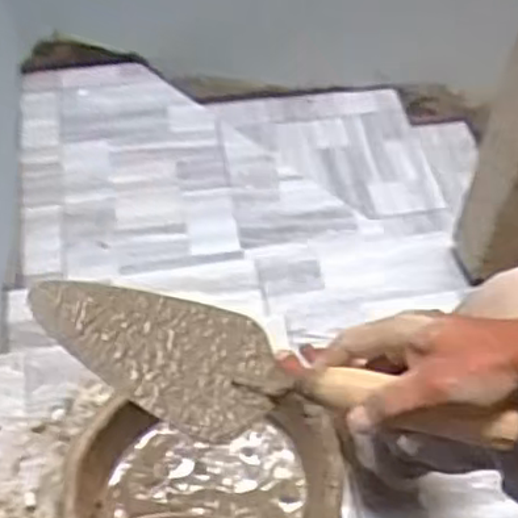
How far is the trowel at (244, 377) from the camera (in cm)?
50.2
